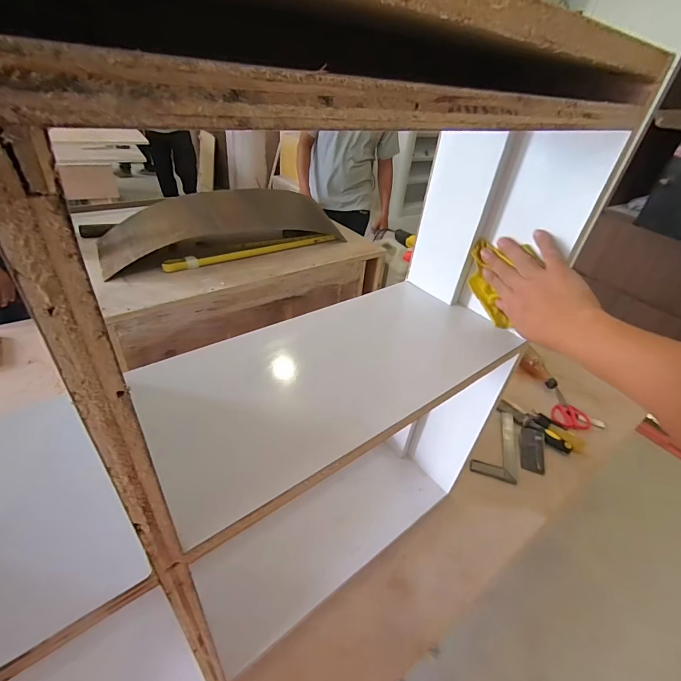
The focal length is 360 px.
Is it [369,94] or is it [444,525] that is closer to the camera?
[369,94]

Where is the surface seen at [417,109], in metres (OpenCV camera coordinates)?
(0.038, -0.113, 0.179)

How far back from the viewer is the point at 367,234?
212.0 centimetres

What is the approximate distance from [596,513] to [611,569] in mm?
168

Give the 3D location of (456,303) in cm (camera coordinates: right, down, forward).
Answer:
(18.4, -5.8, 57.7)

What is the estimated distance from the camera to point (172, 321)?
0.809 metres

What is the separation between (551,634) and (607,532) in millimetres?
374

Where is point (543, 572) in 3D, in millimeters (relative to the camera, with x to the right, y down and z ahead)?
(694, 791, 1242)

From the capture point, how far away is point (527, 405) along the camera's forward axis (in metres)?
1.030

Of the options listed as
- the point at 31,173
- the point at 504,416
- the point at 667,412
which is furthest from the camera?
the point at 504,416

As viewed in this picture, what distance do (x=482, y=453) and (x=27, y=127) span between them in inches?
35.60

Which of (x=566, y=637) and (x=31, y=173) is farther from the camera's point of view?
(x=566, y=637)

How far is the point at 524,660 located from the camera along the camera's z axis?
3.788ft

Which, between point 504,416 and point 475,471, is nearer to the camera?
point 475,471

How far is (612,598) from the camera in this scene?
1.163m

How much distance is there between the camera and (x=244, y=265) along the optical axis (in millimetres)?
943

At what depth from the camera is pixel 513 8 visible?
7.23 inches

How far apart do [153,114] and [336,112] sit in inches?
2.88

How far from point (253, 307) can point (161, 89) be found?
2.685ft

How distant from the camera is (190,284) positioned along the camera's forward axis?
85.4cm

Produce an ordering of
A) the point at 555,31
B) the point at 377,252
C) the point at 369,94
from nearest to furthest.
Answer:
1. the point at 369,94
2. the point at 555,31
3. the point at 377,252

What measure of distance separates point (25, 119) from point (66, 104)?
0.011m

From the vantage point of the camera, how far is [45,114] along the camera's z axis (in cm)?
9.9
